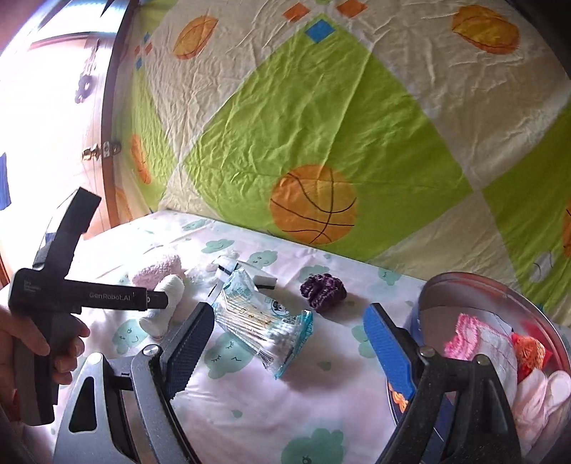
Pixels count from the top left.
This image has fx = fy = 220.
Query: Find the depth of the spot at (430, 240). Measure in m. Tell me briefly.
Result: It's about 0.300 m away.
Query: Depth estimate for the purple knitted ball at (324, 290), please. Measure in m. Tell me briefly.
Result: 0.253 m.
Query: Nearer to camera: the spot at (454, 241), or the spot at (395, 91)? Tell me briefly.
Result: The spot at (395, 91) sits closer.
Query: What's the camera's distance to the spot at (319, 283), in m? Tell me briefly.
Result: The depth is 0.268 m.
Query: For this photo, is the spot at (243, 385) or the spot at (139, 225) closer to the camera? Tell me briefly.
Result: The spot at (243, 385) is in front.
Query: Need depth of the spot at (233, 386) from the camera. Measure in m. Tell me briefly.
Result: Looks like 0.160 m.
